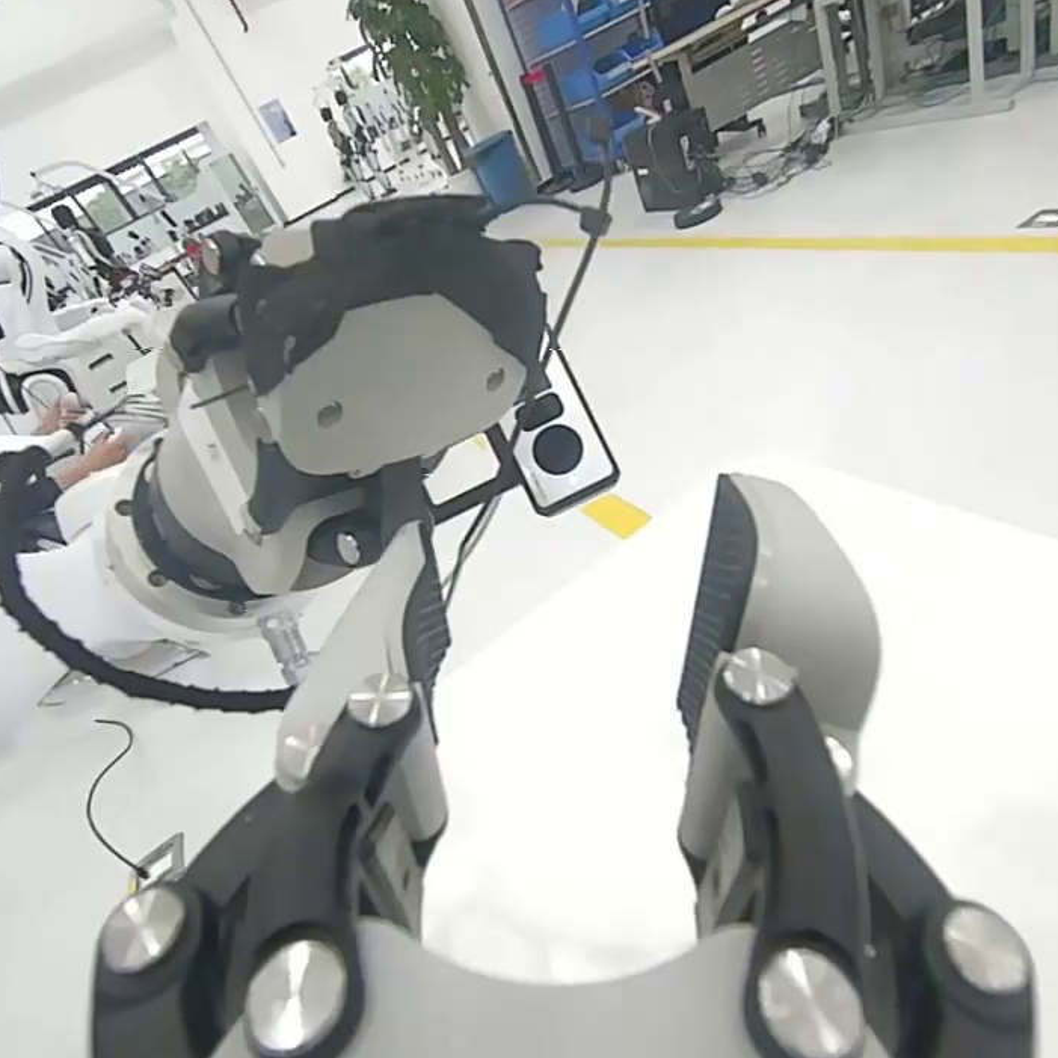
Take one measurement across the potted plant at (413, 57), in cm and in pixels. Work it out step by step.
Real span ≈ 50.8 cm
Opposite edges: (381, 75), (447, 40)
Apparent span = sqrt((447 - 381)^2 + (75 - 40)^2) = 75 px
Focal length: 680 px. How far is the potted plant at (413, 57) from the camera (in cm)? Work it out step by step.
Distance = focal length * real span / apparent span = 680 * 50.8 / 75 = 460.6 cm
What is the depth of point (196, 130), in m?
5.119
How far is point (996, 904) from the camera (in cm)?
28.1
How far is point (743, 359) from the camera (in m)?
2.131
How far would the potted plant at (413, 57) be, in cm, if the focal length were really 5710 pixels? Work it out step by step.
Distance = focal length * real span / apparent span = 5710 * 50.8 / 75 = 3867.6 cm
